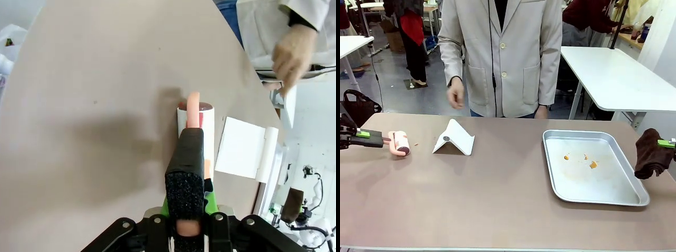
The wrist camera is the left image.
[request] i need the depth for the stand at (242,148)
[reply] ~36.7 cm.
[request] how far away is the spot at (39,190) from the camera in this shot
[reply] ~13.5 cm.
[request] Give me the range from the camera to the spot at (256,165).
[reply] ~36.4 cm.
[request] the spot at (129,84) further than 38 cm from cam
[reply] No.
